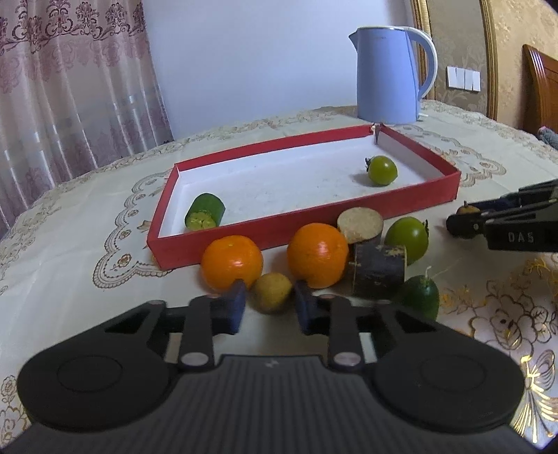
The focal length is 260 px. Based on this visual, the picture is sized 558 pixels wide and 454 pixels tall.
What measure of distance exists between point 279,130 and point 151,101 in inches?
38.77

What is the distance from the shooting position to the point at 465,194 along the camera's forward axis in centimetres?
24.6

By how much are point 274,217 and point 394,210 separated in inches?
4.51

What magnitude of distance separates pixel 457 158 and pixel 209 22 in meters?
1.167

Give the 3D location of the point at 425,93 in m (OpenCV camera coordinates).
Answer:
(0.355, -0.296, 0.472)

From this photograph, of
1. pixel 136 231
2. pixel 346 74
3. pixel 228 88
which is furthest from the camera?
pixel 228 88

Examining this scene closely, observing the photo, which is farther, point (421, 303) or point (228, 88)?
point (228, 88)

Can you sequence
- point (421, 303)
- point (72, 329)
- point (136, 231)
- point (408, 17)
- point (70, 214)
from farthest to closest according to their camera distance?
point (408, 17), point (70, 214), point (136, 231), point (72, 329), point (421, 303)

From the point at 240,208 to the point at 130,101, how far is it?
1.119 metres

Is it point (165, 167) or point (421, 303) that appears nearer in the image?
point (421, 303)

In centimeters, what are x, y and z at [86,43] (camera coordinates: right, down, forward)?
(-73.9, -70.5, 64.3)

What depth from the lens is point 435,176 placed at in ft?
0.874

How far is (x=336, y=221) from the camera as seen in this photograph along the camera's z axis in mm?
209

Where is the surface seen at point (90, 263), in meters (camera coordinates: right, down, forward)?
(-0.204, 0.047, 0.238)

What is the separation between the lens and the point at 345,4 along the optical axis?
78.3 cm

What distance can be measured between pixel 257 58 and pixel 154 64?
0.546 metres

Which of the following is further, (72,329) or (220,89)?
(220,89)

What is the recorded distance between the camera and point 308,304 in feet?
0.350

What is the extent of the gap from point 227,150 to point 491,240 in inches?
13.07

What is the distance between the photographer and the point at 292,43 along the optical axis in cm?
94.9

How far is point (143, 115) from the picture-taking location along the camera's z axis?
112.0 cm

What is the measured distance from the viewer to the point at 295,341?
0.145 m

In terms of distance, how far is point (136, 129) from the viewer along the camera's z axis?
3.542ft
